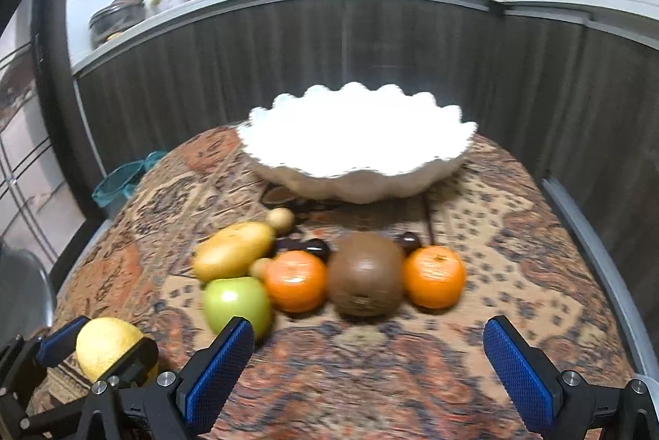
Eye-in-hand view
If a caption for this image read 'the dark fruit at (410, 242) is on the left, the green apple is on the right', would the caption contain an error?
yes
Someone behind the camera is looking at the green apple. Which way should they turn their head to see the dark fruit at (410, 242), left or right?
right
